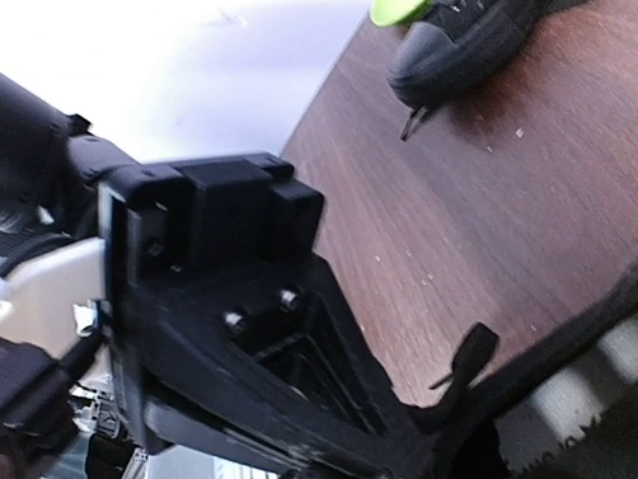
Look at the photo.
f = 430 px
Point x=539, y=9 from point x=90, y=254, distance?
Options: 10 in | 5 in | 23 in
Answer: 10 in
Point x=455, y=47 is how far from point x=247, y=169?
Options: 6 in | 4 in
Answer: 6 in
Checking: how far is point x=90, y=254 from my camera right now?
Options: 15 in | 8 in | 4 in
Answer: 4 in
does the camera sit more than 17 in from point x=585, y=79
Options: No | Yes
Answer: No
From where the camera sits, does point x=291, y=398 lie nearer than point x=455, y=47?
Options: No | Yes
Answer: Yes
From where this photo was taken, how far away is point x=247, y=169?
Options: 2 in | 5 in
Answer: 5 in
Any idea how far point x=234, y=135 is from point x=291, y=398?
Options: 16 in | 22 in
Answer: 22 in
